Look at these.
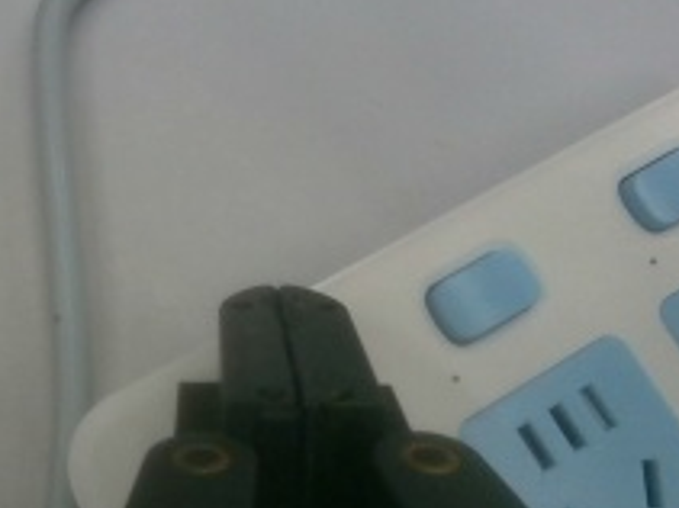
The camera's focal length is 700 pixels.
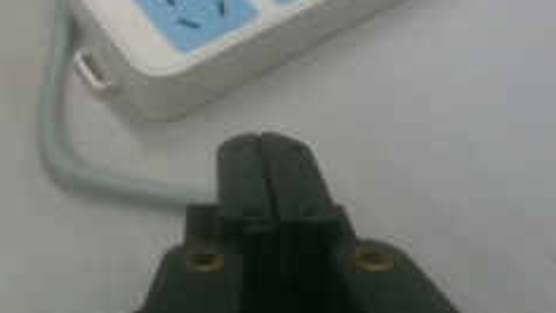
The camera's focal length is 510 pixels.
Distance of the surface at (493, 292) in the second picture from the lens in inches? 7.0 inches
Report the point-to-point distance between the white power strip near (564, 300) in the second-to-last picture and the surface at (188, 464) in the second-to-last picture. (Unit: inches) 3.2 inches
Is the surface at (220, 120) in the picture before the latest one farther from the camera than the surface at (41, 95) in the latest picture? no
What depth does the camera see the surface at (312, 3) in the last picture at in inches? 7.4 inches
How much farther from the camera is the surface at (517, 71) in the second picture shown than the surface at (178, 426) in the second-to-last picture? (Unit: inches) 5.5 inches
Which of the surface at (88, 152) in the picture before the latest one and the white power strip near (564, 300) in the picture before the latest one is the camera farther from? the surface at (88, 152) in the picture before the latest one
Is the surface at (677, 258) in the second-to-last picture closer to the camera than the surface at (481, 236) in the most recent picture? yes
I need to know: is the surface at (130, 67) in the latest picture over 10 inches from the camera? no
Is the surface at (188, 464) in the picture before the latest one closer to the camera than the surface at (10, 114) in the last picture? yes
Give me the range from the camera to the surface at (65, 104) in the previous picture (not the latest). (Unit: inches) 5.9 inches
